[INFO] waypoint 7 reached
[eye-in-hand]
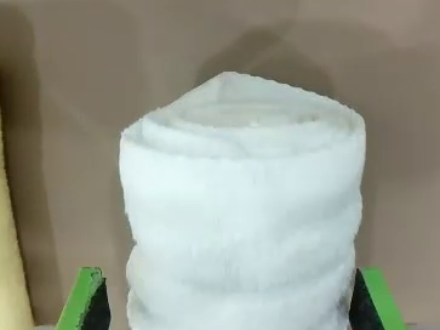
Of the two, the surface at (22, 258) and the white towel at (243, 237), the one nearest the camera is the white towel at (243, 237).
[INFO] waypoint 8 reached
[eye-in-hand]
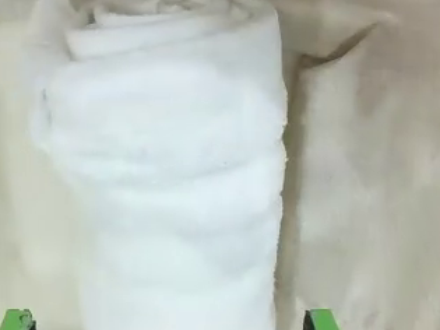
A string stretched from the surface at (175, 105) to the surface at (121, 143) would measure 1.7 centimetres.
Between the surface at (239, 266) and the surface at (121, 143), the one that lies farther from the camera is the surface at (239, 266).
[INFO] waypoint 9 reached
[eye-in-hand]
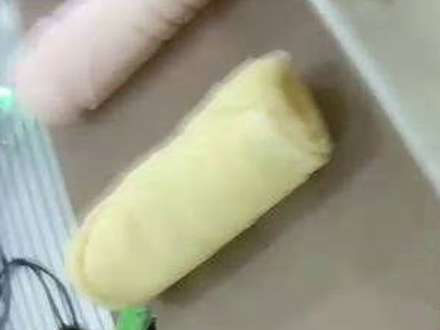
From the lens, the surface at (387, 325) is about 32.3 centimetres away.
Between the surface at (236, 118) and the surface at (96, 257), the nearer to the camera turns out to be the surface at (236, 118).
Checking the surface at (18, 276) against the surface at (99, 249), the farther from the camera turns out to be the surface at (18, 276).
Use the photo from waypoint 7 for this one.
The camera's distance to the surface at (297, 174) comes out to 11.5 centimetres.
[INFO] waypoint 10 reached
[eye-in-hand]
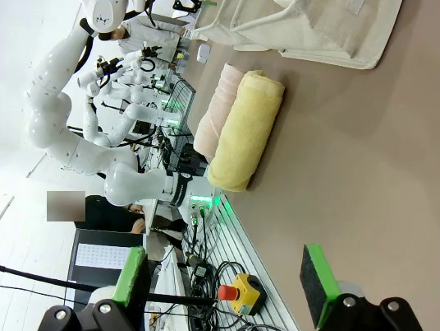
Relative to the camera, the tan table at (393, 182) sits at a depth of 26.3 centimetres.
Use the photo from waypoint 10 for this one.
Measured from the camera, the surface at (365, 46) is 31.4 centimetres away.
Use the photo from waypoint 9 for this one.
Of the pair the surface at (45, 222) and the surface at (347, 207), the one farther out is the surface at (45, 222).
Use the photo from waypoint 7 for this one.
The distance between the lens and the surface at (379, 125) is 16.4 centimetres.
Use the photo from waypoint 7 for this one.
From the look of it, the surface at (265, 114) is 13.0 centimetres from the camera.
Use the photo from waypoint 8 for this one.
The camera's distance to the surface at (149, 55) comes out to 12.7 centimetres.
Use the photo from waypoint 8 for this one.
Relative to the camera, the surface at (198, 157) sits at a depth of 13.6 centimetres.
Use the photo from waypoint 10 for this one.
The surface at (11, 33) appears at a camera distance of 362.1 centimetres.
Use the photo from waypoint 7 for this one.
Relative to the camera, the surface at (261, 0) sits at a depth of 16.4 centimetres.
